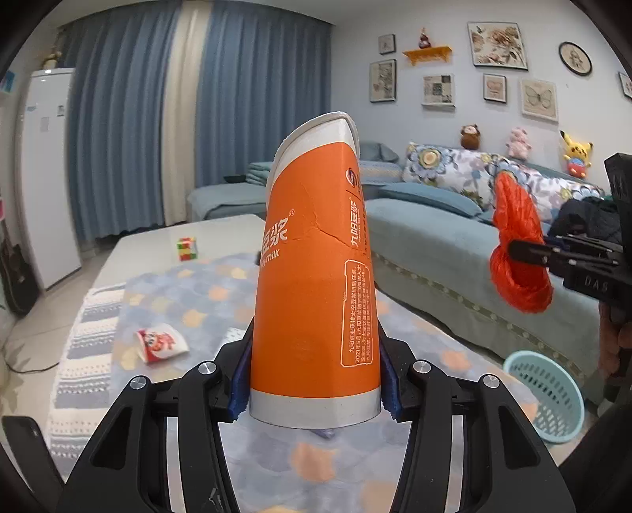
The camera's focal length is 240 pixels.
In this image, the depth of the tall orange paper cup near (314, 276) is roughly 9 centimeters.
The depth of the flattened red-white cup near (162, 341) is 30 centimeters.
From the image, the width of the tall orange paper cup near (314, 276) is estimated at 5 centimeters.
